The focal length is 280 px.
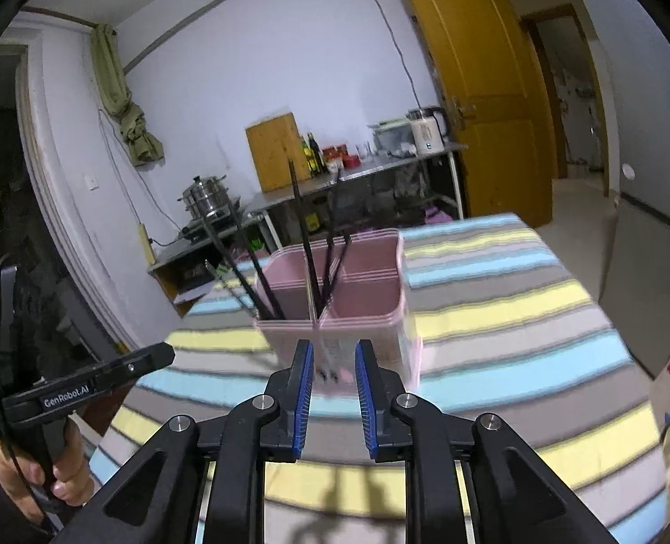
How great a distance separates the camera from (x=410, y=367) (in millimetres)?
248

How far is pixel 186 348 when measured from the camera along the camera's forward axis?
0.45 meters

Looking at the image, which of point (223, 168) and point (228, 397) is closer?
point (228, 397)

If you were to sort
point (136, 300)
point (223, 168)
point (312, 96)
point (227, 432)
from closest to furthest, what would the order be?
point (227, 432) < point (136, 300) < point (312, 96) < point (223, 168)

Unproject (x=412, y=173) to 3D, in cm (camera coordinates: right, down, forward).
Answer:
(47.9, -61.2, 158.4)

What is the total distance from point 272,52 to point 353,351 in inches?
71.47

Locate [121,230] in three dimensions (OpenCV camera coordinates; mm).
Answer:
(-1124, -229, 1125)

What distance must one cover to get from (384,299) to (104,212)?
1.47 meters

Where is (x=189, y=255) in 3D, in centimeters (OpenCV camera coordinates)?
(-84.9, -10.3, 145.1)

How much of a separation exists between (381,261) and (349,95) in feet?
5.26

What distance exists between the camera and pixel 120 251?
1.09 metres

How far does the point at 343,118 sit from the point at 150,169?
4.349ft

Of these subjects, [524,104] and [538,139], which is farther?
[538,139]

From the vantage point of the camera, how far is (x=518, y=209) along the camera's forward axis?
5.115ft

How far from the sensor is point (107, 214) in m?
1.03

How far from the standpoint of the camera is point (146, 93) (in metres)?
1.22

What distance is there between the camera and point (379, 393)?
8.1 cm

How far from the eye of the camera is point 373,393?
81mm

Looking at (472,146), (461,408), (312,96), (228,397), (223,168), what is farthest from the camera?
(223,168)

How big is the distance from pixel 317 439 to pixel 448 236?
1.465ft

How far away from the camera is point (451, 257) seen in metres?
0.44

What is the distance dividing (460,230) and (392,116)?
135.9 cm

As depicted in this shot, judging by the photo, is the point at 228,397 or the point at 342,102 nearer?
the point at 228,397
